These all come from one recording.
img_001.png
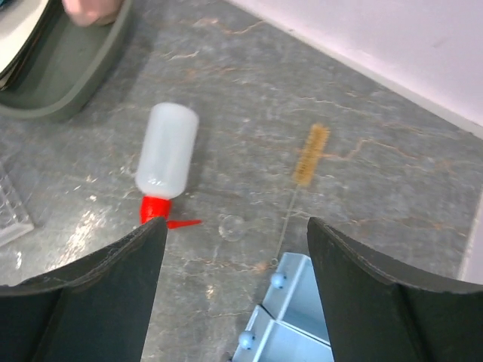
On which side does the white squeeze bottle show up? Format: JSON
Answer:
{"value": "left"}
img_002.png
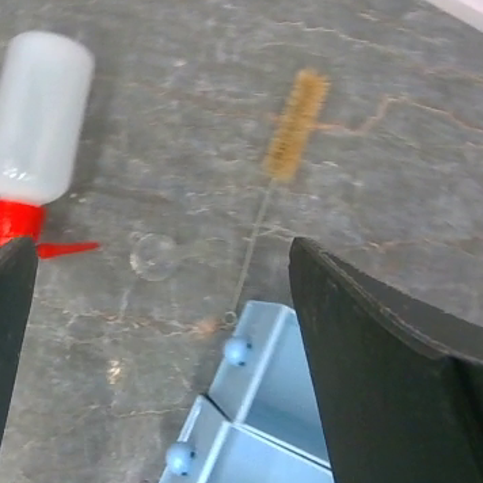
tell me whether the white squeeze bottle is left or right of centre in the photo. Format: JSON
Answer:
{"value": "left"}
